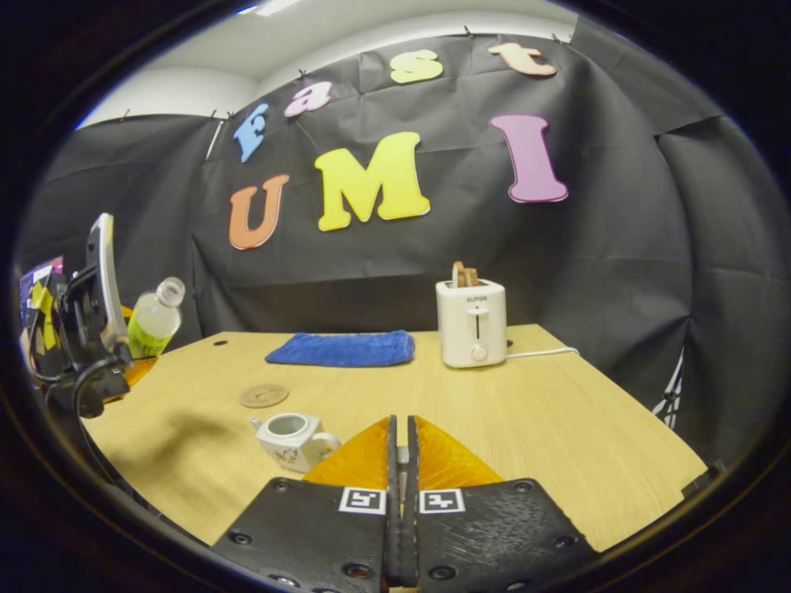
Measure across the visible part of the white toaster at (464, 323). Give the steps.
Physical span ≈ 12.5 cm
Opposite edges: (438, 325), (505, 322)
Apparent span = √((505 - 438)² + (325 - 322)²) = 67 px
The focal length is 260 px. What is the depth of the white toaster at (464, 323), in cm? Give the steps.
Depth = focal length × physical span / apparent span = 260 × 12.5 / 67 = 48.5 cm
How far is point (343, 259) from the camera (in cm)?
76.9
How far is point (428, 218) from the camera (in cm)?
68.1
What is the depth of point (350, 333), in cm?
80.8
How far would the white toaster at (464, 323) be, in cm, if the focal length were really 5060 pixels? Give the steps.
Depth = focal length × physical span / apparent span = 5060 × 12.5 / 67 = 944.0 cm
